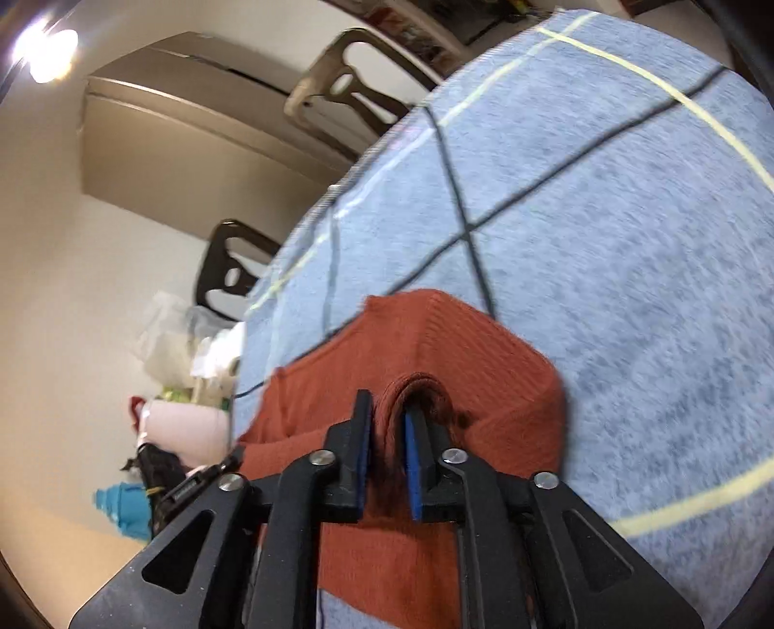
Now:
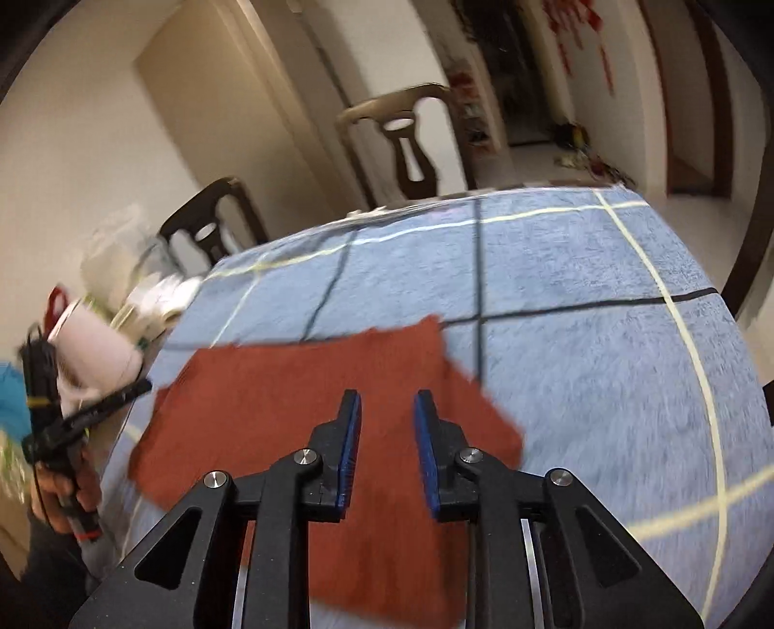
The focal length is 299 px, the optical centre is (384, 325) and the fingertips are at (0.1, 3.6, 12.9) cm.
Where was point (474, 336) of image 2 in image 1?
[467, 256]
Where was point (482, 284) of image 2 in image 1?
[459, 189]
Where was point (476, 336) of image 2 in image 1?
[469, 254]
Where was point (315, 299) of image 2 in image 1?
[325, 290]
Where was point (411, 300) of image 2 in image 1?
[402, 243]
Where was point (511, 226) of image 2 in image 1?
[469, 110]
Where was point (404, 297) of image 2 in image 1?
[395, 244]
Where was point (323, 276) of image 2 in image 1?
[325, 264]
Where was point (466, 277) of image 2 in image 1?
[442, 189]
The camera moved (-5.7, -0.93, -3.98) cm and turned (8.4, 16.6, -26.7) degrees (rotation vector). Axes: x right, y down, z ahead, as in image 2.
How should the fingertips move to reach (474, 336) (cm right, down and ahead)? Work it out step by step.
Match in image 1: (467, 256)
Lens distortion: small
With the camera's turn undone = (467, 256) rotated by (-8.4, -16.6, 26.7) degrees = (391, 324)
Shift in x = 391 - 474 = -83 px
Pixels from centre = 391 - 384 = 7 px
Depth = (focal length * move right - pixels from centre * move ahead) / shift = (299 * (-5.7) - 7 * (-3.98)) / (-83) = (-1704.3 - (-27.86)) / (-83) = -1676.44 / (-83) = 20.2 cm
Right of the camera ~ 6.2 cm
Down from the camera ~ 0.7 cm
Offset = (right, down, depth) - fingertips = (6.2, 0.7, 20.2) - (0.1, 3.6, 12.9) = (6.1, -2.9, 7.3) cm
Between the fingers? no
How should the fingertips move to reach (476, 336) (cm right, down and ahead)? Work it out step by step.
Match in image 1: (469, 254)
Lens distortion: small
With the camera's turn undone = (469, 254) rotated by (-8.4, -16.6, 26.7) degrees = (394, 323)
Shift in x = 394 - 476 = -82 px
Pixels from centre = 394 - 384 = 10 px
Depth = (focal length * move right - pixels from centre * move ahead) / shift = (299 * (-5.7) - 10 * (-3.98)) / (-82) = (-1704.3 - (-39.8)) / (-82) = -1664.5 / (-82) = 20.3 cm
Right of the camera ~ 6.4 cm
Down from the camera ~ 0.7 cm
Offset = (right, down, depth) - fingertips = (6.4, 0.7, 20.3) - (0.1, 3.6, 12.9) = (6.3, -2.9, 7.4) cm
Between the fingers? no
